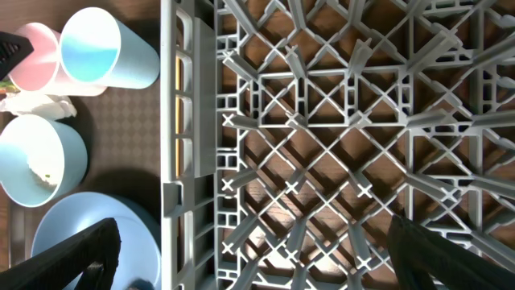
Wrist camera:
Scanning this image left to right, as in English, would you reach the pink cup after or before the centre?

before

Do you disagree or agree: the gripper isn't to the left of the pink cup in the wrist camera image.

agree

